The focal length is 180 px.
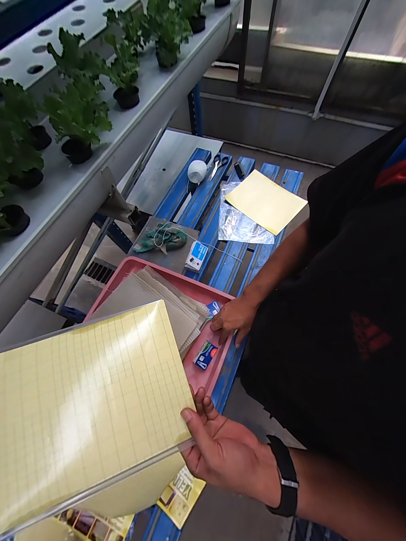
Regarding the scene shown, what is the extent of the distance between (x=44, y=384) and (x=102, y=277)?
58.29 inches

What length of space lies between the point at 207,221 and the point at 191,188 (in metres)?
0.209

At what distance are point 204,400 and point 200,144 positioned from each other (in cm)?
180.7

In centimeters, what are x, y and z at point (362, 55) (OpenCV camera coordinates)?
(105.6, -142.8, 122.0)

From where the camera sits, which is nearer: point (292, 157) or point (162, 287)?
point (162, 287)

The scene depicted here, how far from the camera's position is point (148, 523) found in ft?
1.358

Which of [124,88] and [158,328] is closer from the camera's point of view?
[158,328]

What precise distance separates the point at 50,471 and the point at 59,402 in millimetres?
73

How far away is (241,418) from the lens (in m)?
1.163

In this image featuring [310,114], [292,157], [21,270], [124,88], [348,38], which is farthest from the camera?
[292,157]

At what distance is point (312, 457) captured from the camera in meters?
0.262

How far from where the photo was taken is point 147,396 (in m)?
0.265

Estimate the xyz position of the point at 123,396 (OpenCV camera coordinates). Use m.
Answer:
(-0.112, 0.178, 0.260)

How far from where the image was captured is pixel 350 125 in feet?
4.777

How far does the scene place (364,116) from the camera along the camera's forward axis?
1.384 metres

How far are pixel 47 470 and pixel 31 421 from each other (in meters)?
0.059

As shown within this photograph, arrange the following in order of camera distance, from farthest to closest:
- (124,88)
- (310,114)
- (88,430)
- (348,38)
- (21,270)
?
1. (310,114)
2. (348,38)
3. (124,88)
4. (21,270)
5. (88,430)

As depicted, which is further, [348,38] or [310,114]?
[310,114]

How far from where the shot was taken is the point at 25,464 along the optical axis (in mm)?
224

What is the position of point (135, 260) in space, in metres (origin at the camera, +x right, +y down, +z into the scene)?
(-0.225, -0.034, 0.609)

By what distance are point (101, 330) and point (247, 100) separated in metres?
2.211

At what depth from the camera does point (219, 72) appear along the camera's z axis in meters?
1.677

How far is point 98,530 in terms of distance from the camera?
1.350ft
